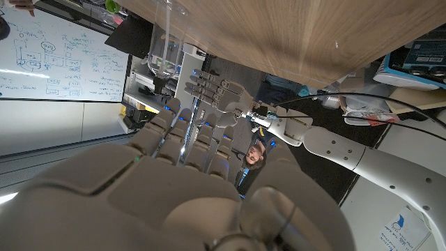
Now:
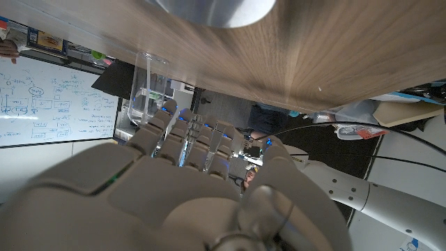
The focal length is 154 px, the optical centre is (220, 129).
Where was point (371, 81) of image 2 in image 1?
[388, 26]
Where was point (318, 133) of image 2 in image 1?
[325, 116]
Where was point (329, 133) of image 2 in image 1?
[337, 116]
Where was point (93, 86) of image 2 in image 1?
[105, 42]
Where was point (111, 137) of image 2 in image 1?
[120, 101]
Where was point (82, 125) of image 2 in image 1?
[93, 86]
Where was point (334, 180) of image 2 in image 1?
[333, 142]
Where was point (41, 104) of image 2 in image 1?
[53, 60]
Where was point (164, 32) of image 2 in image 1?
out of view
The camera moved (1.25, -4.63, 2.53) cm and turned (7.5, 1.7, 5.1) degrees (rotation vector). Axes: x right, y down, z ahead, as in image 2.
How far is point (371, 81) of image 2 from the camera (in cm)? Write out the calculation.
Same point in image 1: (388, 26)
Lens distortion: small, but non-square pixels can throw off triangulation
Depth by eye ~ 14.9 cm
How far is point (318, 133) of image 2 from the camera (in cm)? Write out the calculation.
Same point in image 1: (325, 116)
Lens distortion: small
With the camera's turn undone = (325, 116) rotated by (-7.5, -1.7, -5.1) degrees = (317, 127)
Disparity in y = 127 - 133 = -6 px, too small to triangulate
Depth by eye ~ 172.8 cm
